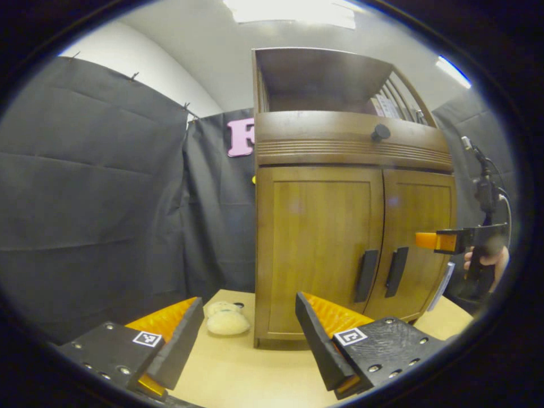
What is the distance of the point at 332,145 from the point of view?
1.399 ft

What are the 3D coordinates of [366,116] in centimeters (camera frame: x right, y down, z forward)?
(28.9, -28.6, 42.3)

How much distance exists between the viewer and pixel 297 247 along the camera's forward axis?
16.92 inches

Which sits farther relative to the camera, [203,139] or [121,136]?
[203,139]

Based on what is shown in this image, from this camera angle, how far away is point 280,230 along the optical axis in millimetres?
434

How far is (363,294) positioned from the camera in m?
0.37

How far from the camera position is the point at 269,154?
440mm

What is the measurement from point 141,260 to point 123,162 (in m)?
0.69

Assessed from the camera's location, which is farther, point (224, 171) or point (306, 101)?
point (224, 171)

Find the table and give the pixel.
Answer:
(244, 374)

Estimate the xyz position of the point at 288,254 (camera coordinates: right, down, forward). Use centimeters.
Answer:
(4.4, 14.0, 43.1)

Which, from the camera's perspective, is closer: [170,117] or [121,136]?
[121,136]

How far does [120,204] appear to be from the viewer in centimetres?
75.1

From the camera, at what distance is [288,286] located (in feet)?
1.41

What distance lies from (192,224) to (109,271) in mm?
742

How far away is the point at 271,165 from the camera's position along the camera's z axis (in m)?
0.44

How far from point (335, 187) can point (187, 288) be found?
1.30 metres

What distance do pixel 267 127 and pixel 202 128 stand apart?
128.3 cm
